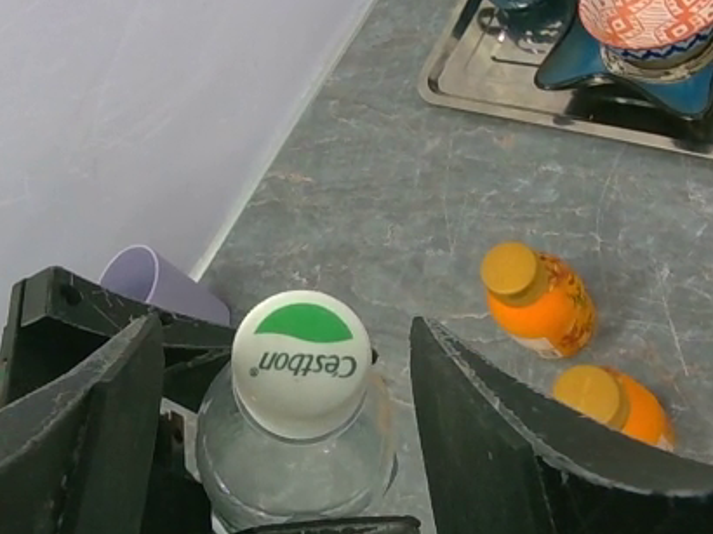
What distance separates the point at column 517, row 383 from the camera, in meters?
0.108m.
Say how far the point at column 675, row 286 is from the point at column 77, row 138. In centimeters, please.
57.5cm.
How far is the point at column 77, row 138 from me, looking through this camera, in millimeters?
689mm.
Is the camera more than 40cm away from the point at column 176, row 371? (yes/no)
No.
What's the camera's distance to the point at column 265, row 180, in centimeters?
79.6cm.
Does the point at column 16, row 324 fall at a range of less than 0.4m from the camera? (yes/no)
Yes.
